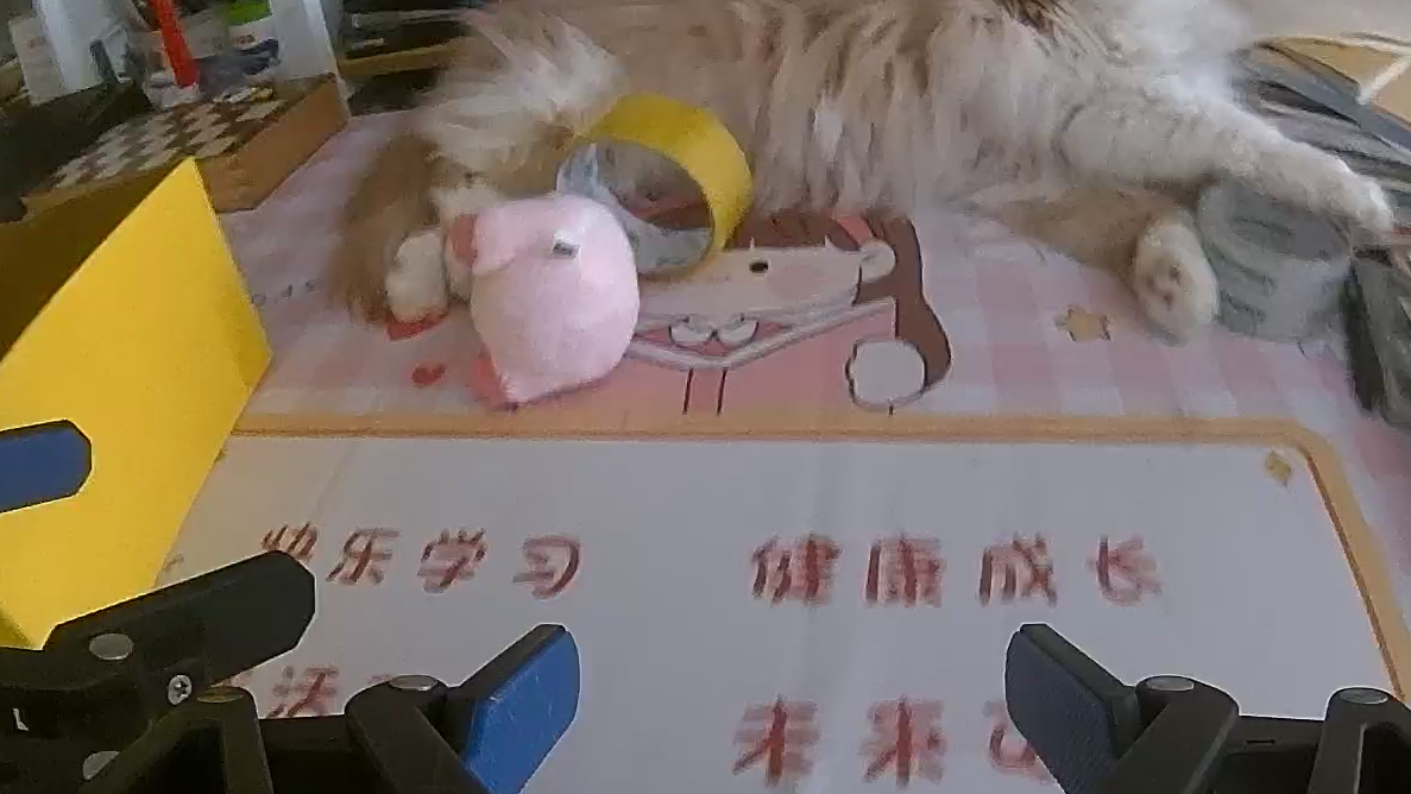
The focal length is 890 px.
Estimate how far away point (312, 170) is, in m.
0.570
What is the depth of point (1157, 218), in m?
0.396
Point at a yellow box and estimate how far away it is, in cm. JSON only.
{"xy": [104, 310], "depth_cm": 26.7}
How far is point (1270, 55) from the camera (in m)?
0.408
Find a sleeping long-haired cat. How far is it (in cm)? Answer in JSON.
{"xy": [1041, 80], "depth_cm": 41.7}
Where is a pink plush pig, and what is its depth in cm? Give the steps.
Location: (553, 262)
Opposite edges: (538, 197), (562, 390)
Size in the image = √((562 − 538)² + (390 − 197)²) = 194 px
Real size ≈ 7.7 cm
Depth = focal length × real size ÷ size in the image = 890 × 7.7 ÷ 194 = 35.3 cm
